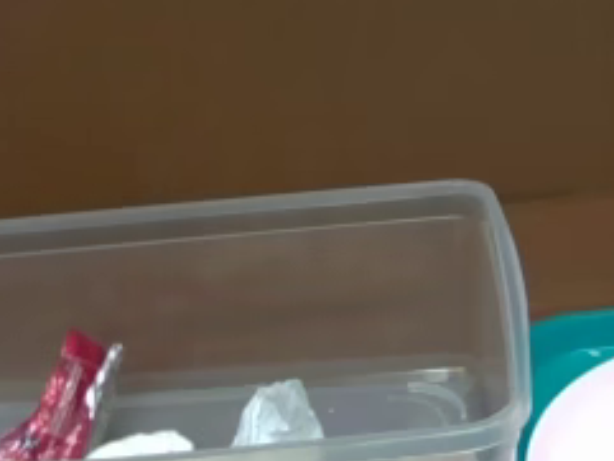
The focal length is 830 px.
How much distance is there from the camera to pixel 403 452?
0.22 m

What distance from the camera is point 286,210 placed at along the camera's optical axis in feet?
1.26

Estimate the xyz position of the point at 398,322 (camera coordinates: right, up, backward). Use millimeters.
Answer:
(46, -45, -403)

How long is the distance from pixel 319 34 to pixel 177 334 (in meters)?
0.25

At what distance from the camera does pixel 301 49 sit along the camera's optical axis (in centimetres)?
58.7

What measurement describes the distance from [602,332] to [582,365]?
24 mm

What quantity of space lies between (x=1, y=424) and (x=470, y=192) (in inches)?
10.22

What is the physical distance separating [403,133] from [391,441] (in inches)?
15.89

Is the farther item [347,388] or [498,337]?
[347,388]

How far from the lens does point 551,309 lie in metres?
0.46

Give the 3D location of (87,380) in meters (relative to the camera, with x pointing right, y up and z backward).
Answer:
(-0.098, -0.069, -0.394)

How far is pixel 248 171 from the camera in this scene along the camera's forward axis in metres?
0.63

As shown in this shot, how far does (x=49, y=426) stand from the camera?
0.38 meters

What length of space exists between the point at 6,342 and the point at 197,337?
9.4 centimetres

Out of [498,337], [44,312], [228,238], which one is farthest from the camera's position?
[44,312]

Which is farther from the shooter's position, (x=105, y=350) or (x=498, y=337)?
(x=105, y=350)

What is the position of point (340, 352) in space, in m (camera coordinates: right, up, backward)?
(0.017, -0.062, -0.416)

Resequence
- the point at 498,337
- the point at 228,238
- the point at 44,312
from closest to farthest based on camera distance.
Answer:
the point at 498,337 < the point at 228,238 < the point at 44,312

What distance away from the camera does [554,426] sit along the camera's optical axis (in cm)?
33.5

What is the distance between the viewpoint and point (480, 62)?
0.57 m

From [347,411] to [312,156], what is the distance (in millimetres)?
260

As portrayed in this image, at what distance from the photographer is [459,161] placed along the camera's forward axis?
0.61 metres
